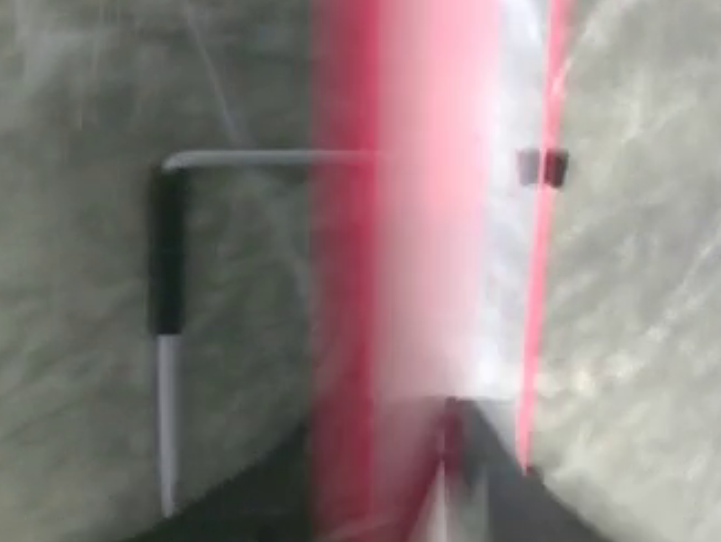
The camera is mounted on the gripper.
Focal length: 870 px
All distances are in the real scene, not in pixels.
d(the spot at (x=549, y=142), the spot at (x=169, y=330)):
20 centimetres
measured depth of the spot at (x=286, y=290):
31 centimetres
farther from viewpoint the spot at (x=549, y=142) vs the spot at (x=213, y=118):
the spot at (x=549, y=142)
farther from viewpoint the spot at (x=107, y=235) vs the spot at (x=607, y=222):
the spot at (x=607, y=222)
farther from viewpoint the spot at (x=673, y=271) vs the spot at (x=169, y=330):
the spot at (x=673, y=271)
